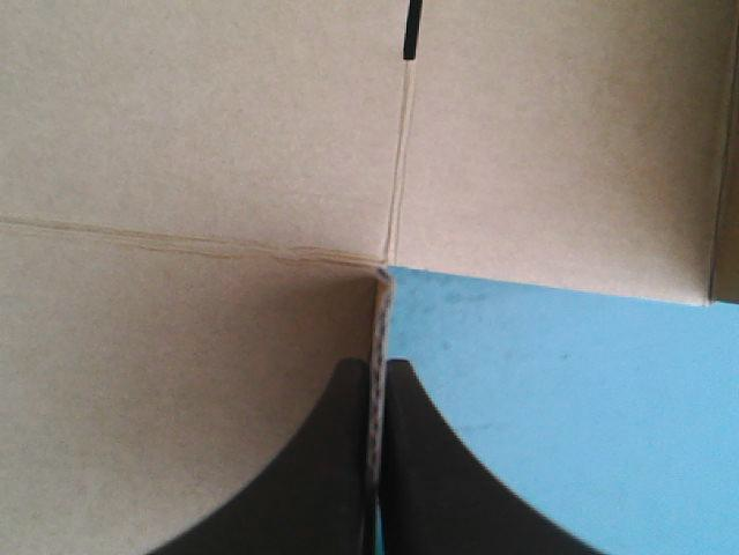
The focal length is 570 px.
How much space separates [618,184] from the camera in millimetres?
199

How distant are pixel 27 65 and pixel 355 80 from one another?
9.5cm

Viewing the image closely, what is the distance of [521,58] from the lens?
0.192 metres

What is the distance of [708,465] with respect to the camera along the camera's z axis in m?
0.230

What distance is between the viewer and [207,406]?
0.588 ft

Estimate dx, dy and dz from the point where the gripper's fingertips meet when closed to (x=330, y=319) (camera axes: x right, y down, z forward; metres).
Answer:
(-0.013, -0.010, 0.062)

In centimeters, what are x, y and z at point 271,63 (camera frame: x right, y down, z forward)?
(-3.0, -5.8, 17.8)

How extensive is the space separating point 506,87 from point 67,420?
17.3 cm

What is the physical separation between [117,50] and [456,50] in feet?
0.344

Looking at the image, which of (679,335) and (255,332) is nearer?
(255,332)

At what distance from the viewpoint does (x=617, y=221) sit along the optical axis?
19.9cm

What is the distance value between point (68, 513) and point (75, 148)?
11.0 cm

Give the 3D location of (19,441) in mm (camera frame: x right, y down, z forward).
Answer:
(-104, 57, 171)

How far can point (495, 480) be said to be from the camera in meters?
0.077

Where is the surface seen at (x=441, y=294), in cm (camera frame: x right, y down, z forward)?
(2.6, 1.5, 19.8)

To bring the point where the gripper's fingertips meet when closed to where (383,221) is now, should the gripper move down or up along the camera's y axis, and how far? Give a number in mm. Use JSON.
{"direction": "up", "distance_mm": 42}

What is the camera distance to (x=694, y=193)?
0.203 metres

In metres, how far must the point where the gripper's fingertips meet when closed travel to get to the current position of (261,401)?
0.071

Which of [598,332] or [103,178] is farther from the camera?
[598,332]

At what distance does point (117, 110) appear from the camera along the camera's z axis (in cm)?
17.1

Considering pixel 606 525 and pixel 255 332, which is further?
pixel 606 525

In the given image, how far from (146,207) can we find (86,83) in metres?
0.039

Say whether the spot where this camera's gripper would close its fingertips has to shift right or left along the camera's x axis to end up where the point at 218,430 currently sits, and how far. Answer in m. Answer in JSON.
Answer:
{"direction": "left", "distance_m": 0.048}

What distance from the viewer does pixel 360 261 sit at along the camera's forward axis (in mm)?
185

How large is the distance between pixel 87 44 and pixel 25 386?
0.102 meters
